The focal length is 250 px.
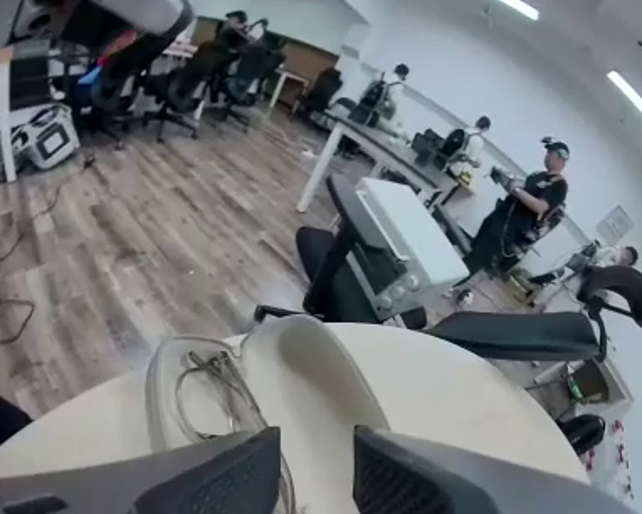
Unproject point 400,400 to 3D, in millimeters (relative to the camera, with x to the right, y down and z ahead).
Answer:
(87, 150, 235)

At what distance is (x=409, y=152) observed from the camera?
1.778 metres

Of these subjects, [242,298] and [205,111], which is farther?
[205,111]

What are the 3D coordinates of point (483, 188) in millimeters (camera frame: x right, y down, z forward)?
(2312, -1050, 3336)

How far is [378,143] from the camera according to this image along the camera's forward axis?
147.6 centimetres

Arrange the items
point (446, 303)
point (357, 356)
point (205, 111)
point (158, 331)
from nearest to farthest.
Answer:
1. point (357, 356)
2. point (158, 331)
3. point (446, 303)
4. point (205, 111)

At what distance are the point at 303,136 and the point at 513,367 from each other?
12.529 ft

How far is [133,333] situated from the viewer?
0.786 m

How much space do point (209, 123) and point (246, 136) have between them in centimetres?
42.9

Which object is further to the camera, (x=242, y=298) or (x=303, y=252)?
(x=242, y=298)

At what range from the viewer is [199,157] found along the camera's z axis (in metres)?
1.933

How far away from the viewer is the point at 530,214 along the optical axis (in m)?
1.601

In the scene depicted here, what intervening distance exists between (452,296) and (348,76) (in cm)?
400.7

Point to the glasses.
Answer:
[224, 382]

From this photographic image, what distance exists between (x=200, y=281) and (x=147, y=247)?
0.324 meters

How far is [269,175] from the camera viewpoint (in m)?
2.208

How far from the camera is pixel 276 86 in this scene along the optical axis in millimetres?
4186

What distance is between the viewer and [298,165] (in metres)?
2.700

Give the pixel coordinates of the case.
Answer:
(308,373)
